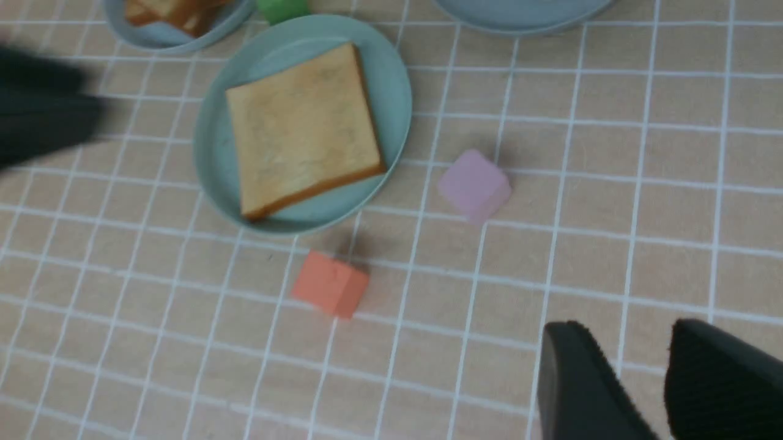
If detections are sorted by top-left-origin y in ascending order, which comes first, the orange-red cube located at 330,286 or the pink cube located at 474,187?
the pink cube
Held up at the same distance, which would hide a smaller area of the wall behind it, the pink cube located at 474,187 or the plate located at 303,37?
the pink cube
